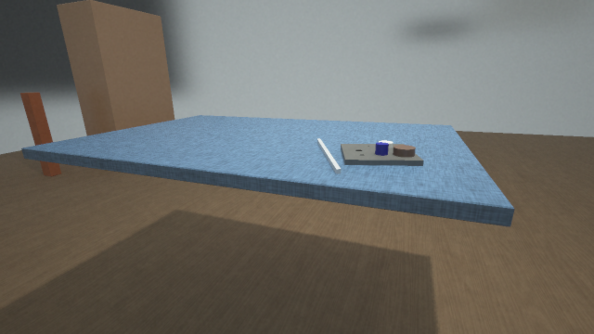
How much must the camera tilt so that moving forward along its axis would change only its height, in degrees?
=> 73
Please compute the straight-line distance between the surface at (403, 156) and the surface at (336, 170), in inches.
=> 6.2
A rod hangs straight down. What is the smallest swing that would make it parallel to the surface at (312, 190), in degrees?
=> 0
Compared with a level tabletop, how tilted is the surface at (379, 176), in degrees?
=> 0
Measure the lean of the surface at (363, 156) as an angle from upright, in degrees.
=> 88
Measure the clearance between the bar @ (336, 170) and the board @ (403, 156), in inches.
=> 0.8
